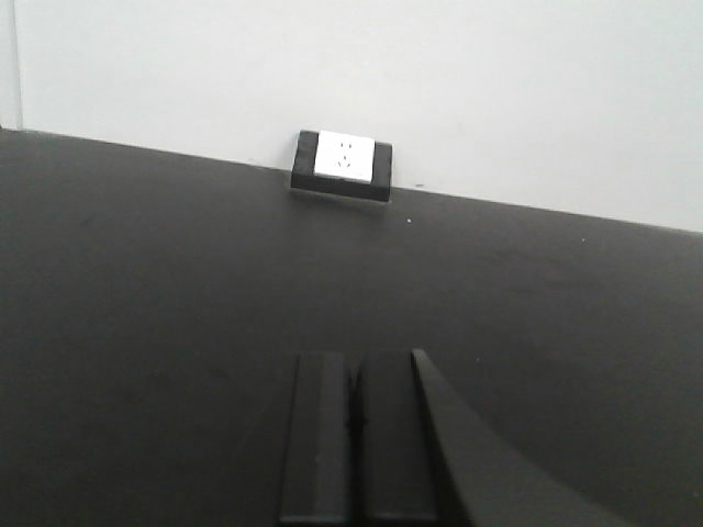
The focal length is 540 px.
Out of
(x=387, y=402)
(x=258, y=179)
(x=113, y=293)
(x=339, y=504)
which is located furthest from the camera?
(x=258, y=179)

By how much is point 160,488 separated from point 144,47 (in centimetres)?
68.8

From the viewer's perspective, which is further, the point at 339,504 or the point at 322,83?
the point at 322,83

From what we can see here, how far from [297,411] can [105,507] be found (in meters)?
0.251

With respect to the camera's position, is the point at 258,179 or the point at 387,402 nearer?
the point at 387,402

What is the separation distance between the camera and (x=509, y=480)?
0.074m

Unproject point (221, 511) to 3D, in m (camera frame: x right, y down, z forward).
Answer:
(-0.017, 0.034, 0.071)

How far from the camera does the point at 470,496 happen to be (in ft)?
0.227

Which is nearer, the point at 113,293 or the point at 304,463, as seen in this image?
the point at 304,463

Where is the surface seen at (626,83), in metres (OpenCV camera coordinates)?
(0.419, -0.251, 0.834)

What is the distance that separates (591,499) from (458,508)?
0.332 metres

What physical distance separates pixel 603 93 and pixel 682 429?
582mm

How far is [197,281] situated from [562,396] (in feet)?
1.095

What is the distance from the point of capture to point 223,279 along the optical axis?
1.712 feet

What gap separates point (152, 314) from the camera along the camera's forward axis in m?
0.450

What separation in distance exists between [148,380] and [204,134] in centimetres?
55.9

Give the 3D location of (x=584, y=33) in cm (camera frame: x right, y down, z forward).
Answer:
(34.3, -31.7, 80.4)

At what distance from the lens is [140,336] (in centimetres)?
42.0

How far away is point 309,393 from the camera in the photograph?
0.320 ft

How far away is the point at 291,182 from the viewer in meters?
0.802

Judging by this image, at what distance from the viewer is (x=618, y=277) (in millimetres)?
684

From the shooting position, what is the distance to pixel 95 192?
66.3 centimetres

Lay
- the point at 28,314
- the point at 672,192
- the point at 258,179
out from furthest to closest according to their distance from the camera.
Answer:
the point at 672,192 > the point at 258,179 > the point at 28,314
